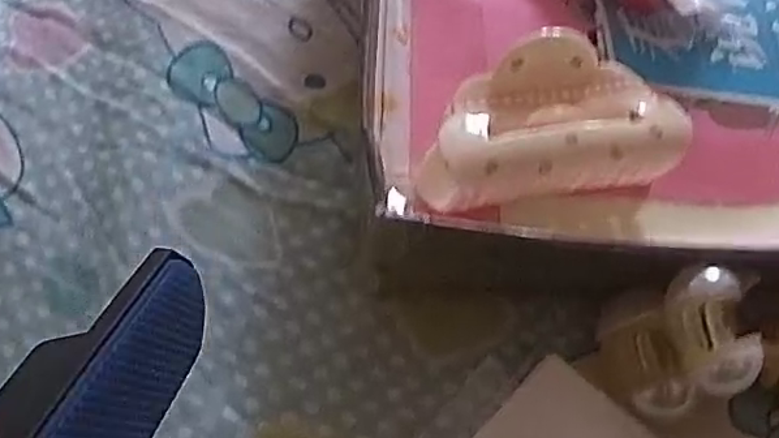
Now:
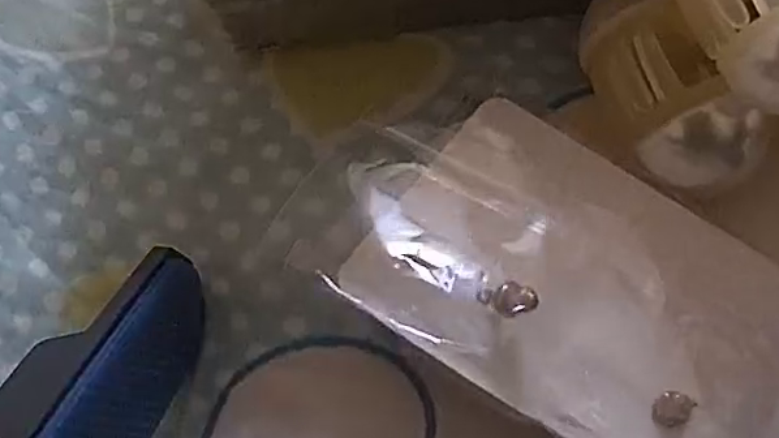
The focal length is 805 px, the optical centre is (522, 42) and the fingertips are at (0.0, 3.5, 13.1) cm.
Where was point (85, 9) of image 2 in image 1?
[256, 228]
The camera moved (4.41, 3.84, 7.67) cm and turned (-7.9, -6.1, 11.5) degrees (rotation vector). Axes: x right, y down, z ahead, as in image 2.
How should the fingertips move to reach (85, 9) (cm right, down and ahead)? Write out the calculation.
In image 1: (256, 228)
Lens distortion: too large to triangulate
Estimated depth ~ 13.7 cm
Right of the camera ~ -8.3 cm
Down from the camera ~ -0.6 cm
Offset = (right, down, depth) - fingertips = (-8.3, -0.6, 13.7) - (0.0, 3.5, 13.1) = (-8.3, -4.1, 0.6) cm
Between the fingers? no
